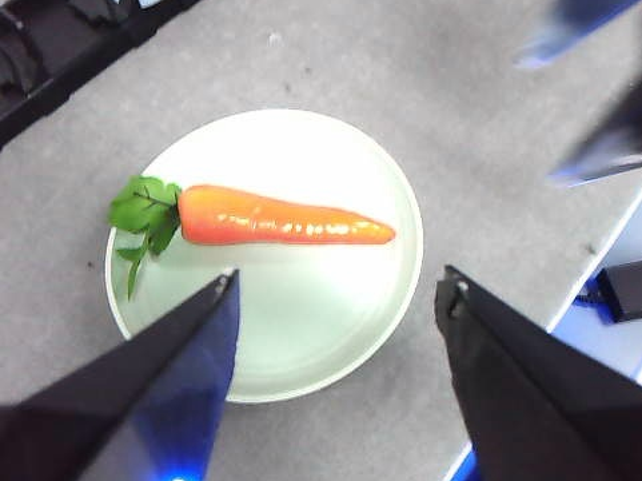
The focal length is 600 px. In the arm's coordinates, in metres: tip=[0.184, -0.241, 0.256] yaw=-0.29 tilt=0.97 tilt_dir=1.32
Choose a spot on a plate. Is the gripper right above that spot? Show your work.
Plate: pixel (323, 305)
Spot straight below the gripper: (368, 474)
Offset right in the picture: about -0.025 m
Offset up in the picture: about 0.095 m
Picture right, in the arm's axes = (cos(yaw), sin(yaw)) = (cos(-0.29), sin(-0.29)) = (0.958, -0.286)
Picture up, in the arm's axes = (-sin(yaw), cos(yaw)) = (0.286, 0.958)
Move = offset right * picture right + offset up * picture up = -0.025 * (0.958, -0.286) + 0.095 * (0.286, 0.958) = (0.003, 0.098) m
New position = tip + move = (0.184, -0.241) + (0.003, 0.098) = (0.187, -0.143) m
Distance to move = sqrt(0.003^2 + 0.098^2) = 0.098 m
Lined up (within 0.02 m)? 0.098 >= 0.02, so no
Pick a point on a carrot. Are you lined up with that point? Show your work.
Carrot: pixel (216, 214)
Spot straight below the gripper: (368, 474)
Offset right in the picture: about -0.093 m
Offset up in the picture: about 0.146 m
Picture right, in the arm's axes = (cos(yaw), sin(yaw)) = (cos(-0.29), sin(-0.29)) = (0.958, -0.286)
Picture up, in the arm's axes = (-sin(yaw), cos(yaw)) = (0.286, 0.958)
Move = offset right * picture right + offset up * picture up = -0.093 * (0.958, -0.286) + 0.146 * (0.286, 0.958) = (-0.047, 0.166) m
New position = tip + move = (0.184, -0.241) + (-0.047, 0.166) = (0.137, -0.075) m
Distance to move = sqrt((-0.047)^2 + 0.166^2) = 0.173 m
Lined up (within 0.02 m)? 0.173 >= 0.02, so no
